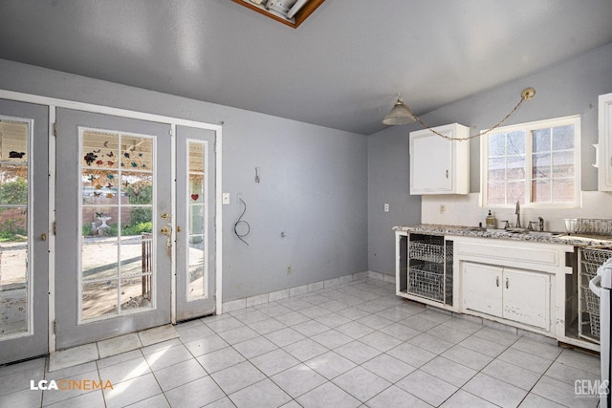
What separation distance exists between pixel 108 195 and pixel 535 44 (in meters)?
4.29

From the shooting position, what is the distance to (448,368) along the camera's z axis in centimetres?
236

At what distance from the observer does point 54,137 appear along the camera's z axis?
2.58 metres

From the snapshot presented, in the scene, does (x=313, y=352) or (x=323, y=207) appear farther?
(x=323, y=207)

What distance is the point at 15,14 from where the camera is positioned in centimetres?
192

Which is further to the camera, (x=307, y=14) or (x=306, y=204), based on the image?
(x=306, y=204)

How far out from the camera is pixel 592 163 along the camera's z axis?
117 inches

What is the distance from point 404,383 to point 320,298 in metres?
1.97

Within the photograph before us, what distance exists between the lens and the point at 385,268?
15.9 ft

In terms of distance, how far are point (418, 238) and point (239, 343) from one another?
256cm

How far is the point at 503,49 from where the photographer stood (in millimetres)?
2832

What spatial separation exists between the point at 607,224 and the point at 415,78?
91.5 inches

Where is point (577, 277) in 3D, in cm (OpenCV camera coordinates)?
(257, 70, 281)

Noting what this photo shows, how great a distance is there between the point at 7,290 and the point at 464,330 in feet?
13.7

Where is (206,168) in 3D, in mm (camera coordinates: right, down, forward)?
(-1143, -405, 3391)

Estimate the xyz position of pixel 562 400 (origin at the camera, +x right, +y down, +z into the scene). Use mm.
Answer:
(1708, 1310, 1972)

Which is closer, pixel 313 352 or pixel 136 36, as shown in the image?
pixel 136 36

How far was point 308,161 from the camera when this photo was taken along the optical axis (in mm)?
4332

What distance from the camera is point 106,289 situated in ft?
9.31

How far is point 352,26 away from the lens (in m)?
2.34

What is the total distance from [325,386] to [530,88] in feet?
12.3

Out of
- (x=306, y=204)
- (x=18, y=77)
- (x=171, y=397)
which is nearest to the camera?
(x=171, y=397)

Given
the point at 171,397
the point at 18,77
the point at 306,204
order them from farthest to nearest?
the point at 306,204, the point at 18,77, the point at 171,397
